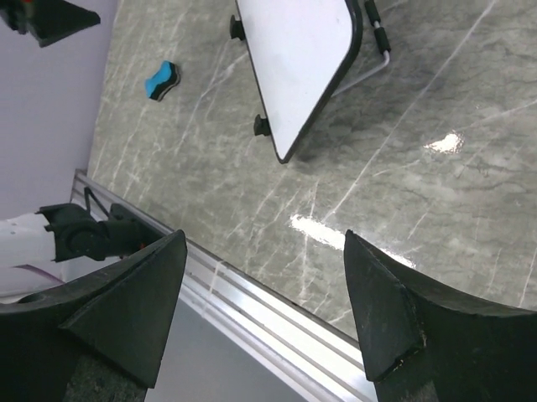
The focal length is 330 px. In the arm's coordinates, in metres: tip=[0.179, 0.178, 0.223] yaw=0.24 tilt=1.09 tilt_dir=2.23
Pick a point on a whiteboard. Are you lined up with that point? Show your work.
Whiteboard: pixel (303, 42)
Where the gripper would land if lowered vertically: (411, 229)
Offset right in the image ≈ -0.043 m
Offset up in the image ≈ 0.151 m
Image right, in the arm's axes = (cos(yaw), sin(yaw)) = (cos(0.24), sin(0.24)) = (0.971, 0.238)
Image up, in the arm's axes = (-sin(yaw), cos(yaw)) = (-0.238, 0.971)
Move = offset right · image right + offset up · image up = -0.043 · (0.971, 0.238) + 0.151 · (-0.238, 0.971) = (-0.078, 0.136) m
Target = tip + move = (0.179, 0.178) + (-0.078, 0.136) = (0.101, 0.314) m
Distance to move = √((-0.078)² + 0.136²) = 0.157 m
Lined up (within 0.02 m)? 0.157 ≥ 0.02, so no
